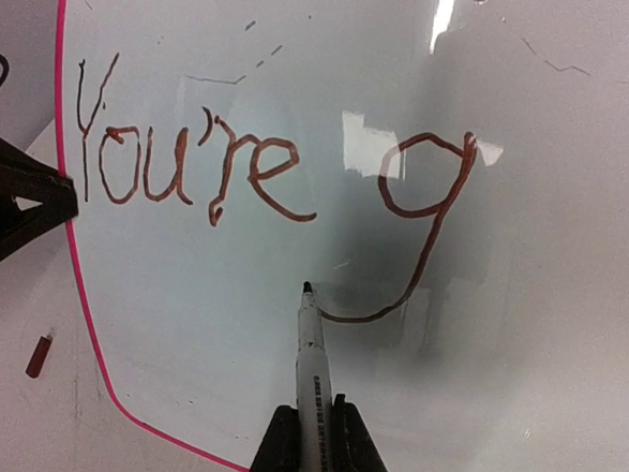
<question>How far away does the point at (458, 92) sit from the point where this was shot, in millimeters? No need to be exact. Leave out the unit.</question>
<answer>105</answer>
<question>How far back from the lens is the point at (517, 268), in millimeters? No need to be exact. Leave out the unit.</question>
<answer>118</answer>
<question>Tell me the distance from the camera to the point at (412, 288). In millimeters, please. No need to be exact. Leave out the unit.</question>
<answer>132</answer>
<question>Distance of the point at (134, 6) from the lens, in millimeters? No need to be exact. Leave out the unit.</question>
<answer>124</answer>
